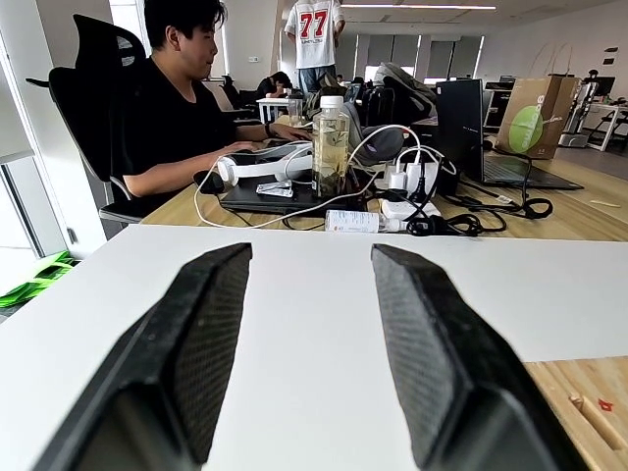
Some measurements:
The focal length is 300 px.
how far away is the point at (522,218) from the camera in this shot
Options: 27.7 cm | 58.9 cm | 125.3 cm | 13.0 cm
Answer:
58.9 cm
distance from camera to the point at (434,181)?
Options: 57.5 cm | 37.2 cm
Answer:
57.5 cm
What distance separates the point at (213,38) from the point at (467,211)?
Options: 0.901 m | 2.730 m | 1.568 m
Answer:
0.901 m
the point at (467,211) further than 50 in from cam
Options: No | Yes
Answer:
No
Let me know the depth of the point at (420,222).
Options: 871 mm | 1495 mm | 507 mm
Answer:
507 mm
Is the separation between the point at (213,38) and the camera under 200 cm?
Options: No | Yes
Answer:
Yes
